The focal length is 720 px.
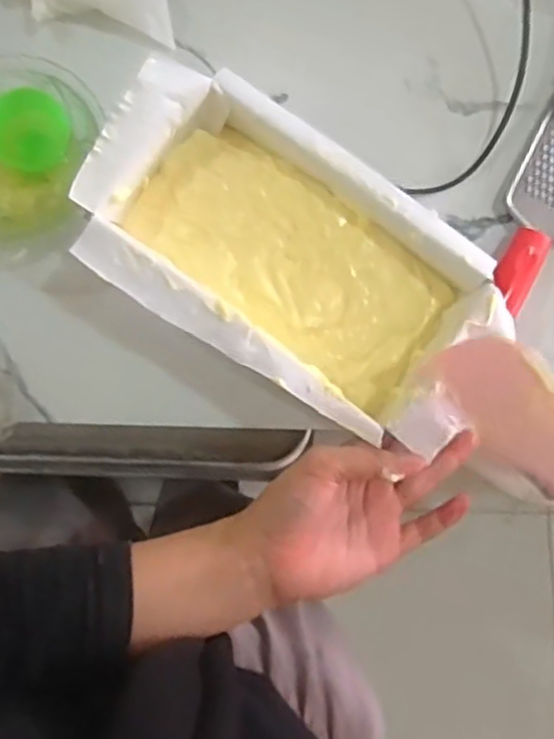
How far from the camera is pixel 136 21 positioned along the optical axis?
1.517 feet

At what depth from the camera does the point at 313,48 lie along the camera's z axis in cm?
49.5

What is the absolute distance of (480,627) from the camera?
133.3 cm

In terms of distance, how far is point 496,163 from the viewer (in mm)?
490

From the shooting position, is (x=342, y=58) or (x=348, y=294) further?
(x=342, y=58)

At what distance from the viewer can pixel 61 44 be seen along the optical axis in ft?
1.54

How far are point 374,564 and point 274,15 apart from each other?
36.9 cm

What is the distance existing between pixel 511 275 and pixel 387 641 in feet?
3.52

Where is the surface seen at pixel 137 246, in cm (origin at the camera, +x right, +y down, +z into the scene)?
(-7.8, -6.9, 39.2)

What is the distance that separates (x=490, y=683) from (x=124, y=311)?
3.675 ft

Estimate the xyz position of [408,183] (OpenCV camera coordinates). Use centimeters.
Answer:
(8.9, -12.7, 49.0)

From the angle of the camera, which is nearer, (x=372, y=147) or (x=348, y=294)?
(x=348, y=294)

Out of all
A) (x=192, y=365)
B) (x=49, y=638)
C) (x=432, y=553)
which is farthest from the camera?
(x=432, y=553)

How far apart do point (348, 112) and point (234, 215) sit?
132 millimetres

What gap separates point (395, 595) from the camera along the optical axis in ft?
4.56

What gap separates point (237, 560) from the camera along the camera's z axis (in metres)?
0.37

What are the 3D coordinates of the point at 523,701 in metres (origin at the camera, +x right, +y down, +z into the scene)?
(0.395, 0.533, 1.289)

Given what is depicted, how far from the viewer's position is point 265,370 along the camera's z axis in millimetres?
389

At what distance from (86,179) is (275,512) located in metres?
0.20

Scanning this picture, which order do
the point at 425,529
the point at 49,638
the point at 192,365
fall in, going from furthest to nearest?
1. the point at 192,365
2. the point at 425,529
3. the point at 49,638

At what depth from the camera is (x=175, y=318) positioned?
39.2 cm

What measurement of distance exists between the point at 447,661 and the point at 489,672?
0.07 m

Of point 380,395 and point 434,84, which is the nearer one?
point 380,395
